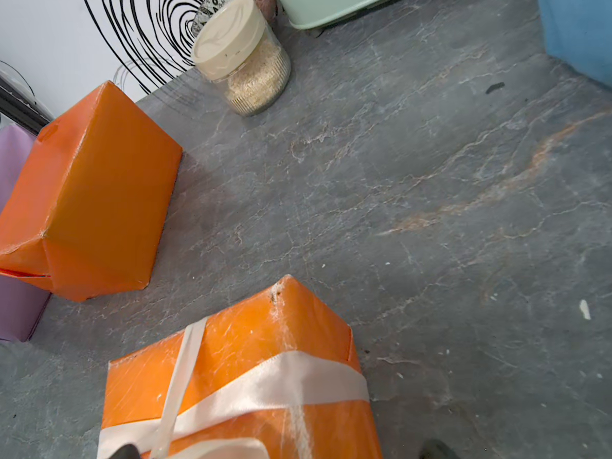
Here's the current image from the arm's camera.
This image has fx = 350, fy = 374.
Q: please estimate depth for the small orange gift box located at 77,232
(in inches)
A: 12.0 in
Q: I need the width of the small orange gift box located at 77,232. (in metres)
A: 0.164 m
